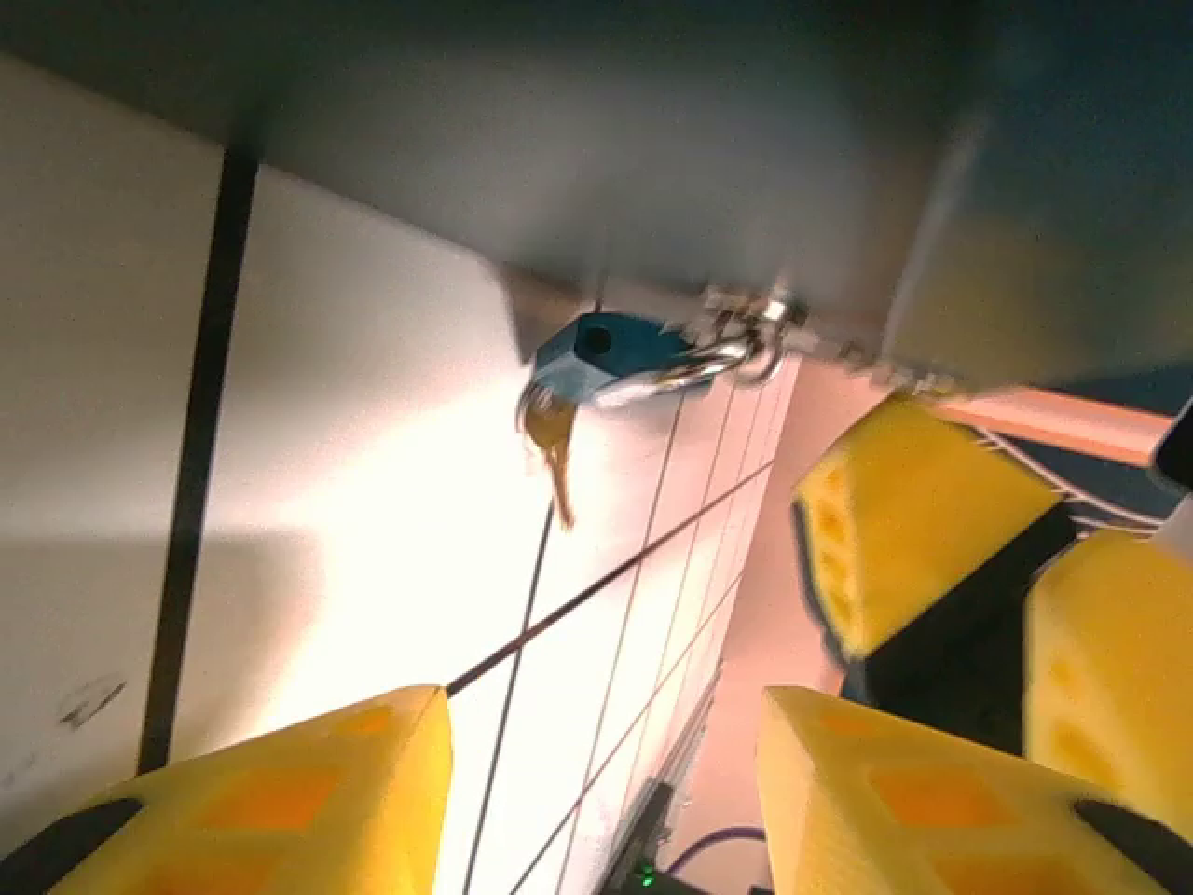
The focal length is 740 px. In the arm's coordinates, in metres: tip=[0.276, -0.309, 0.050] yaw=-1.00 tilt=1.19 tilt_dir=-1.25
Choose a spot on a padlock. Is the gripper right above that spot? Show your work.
Padlock: pixel (606, 355)
Where the gripper would land: (344, 621)
Offset right in the picture ≈ 0.052 m
Offset up in the picture ≈ 0.019 m
Picture right, in the arm's axes = (cos(yaw), sin(yaw)) = (cos(-1.00), sin(-1.00)) = (0.540, -0.841)
Picture up, in the arm's axes = (-sin(yaw), cos(yaw)) = (0.841, 0.540)
Move = offset right × picture right + offset up × picture up = 0.052 × (0.540, -0.841) + 0.019 × (0.841, 0.540) = (0.044, -0.033) m
Target = tip + move = (0.276, -0.309) + (0.044, -0.033) = (0.320, -0.342) m
Distance to move = √(0.044² + (-0.033)²) = 0.055 m
Lined up (within 0.02 m)? 0.055 ≥ 0.02, so no
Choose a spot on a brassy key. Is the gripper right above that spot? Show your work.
Brassy key: pixel (552, 457)
Where the gripper would land: (344, 621)
Offset right in the picture ≈ 0.063 m
Offset up in the picture ≈ -0.017 m, after correcting for the viewing angle (in raw pixels, the point is above the landing spot)
Picture right, in the arm's axes = (cos(yaw), sin(yaw)) = (cos(-1.00), sin(-1.00)) = (0.540, -0.841)
Picture up, in the arm's axes = (-sin(yaw), cos(yaw)) = (0.841, 0.540)
Move = offset right × picture right + offset up × picture up = 0.063 × (0.540, -0.841) + (-0.017) × (0.841, 0.540) = (0.020, -0.062) m
Target = tip + move = (0.276, -0.309) + (0.020, -0.062) = (0.296, -0.371) m
Distance to move = √(0.020² + (-0.062)²) = 0.065 m
Lined up (within 0.02 m)? 0.065 ≥ 0.02, so no
